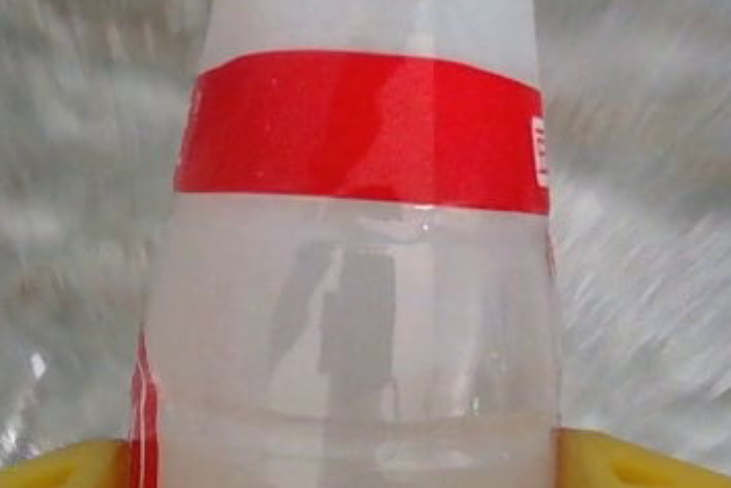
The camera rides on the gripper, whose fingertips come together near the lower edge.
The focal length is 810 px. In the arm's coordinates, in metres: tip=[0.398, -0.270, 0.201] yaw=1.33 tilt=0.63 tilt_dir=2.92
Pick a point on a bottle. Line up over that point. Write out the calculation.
Bottle: at (356, 302)
Where the gripper would land: (335, 484)
Error right in the picture: about 0.003 m
Error up in the picture: about 0.019 m
Picture right, in the arm's axes = (cos(yaw), sin(yaw)) = (cos(1.33), sin(1.33)) = (0.238, 0.971)
Picture up, in the arm's axes = (-sin(yaw), cos(yaw)) = (-0.971, 0.238)
Move = error right * picture right + error up * picture up = 0.003 * (0.238, 0.971) + 0.019 * (-0.971, 0.238) = (-0.018, 0.007) m
New position = tip + move = (0.398, -0.270) + (-0.018, 0.007) = (0.380, -0.263) m
Length of the move = sqrt((-0.018)^2 + 0.007^2) = 0.019 m
Lined up to begin with (within 0.02 m)? 0.019 < 0.02, so yes
